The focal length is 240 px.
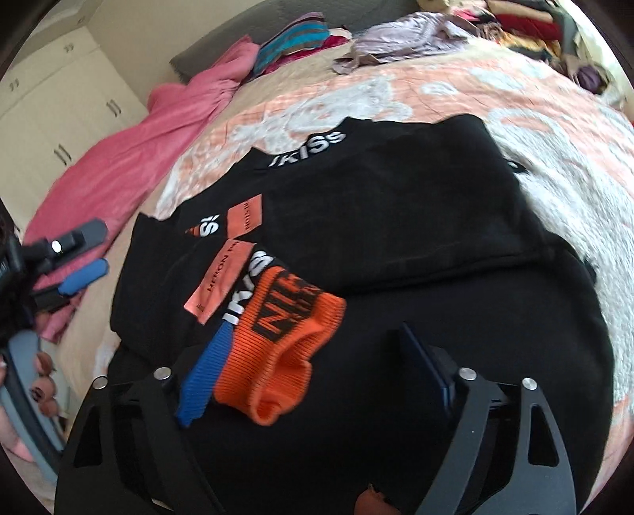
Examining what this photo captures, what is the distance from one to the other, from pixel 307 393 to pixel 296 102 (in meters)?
0.52

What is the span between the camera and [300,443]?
0.10 metres

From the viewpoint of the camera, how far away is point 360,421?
96 millimetres

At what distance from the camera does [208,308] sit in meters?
0.16

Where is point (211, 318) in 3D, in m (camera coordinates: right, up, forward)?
(-0.074, -0.041, 0.157)

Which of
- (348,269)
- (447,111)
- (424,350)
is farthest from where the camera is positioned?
(447,111)

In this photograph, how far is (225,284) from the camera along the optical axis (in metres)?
0.17

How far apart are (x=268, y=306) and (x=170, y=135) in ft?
2.83

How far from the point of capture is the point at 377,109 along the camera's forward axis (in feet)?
0.96

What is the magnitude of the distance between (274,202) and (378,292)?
137 mm

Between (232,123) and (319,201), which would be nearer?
(319,201)

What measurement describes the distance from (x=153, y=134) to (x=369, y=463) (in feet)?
3.11

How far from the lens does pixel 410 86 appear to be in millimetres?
307

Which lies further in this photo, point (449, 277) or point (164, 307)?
point (164, 307)

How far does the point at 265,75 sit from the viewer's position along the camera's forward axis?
1168 millimetres

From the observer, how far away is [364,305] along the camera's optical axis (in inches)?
5.26

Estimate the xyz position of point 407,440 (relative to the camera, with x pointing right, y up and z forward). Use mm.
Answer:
(42, -83, 83)

